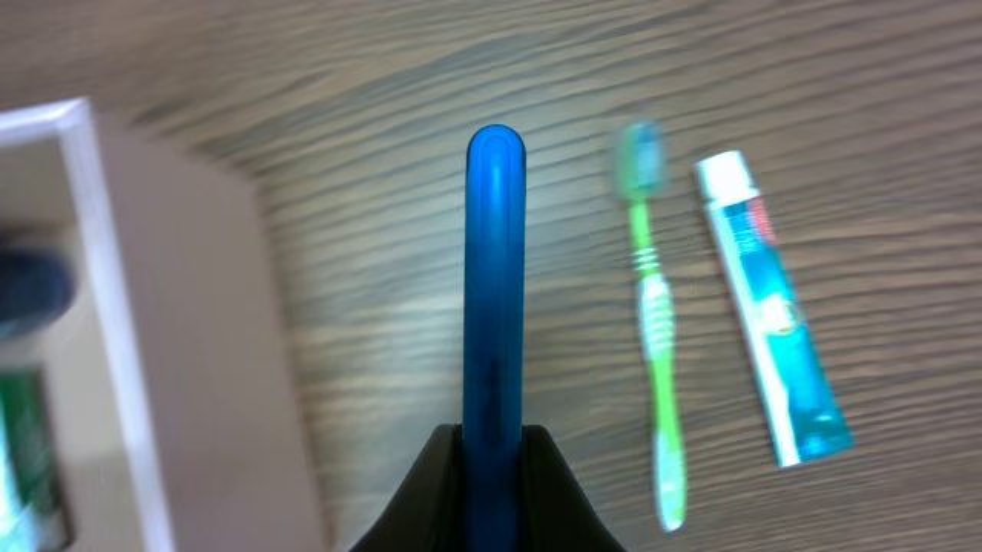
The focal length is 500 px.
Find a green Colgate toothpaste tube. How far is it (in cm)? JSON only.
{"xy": [809, 430], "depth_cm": 22.4}
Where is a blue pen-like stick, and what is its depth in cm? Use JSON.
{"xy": [496, 152], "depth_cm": 8.5}
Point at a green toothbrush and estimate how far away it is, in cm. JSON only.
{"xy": [639, 138], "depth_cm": 21.9}
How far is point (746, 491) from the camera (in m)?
0.23
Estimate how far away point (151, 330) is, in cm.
14.7
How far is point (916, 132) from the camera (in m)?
0.23
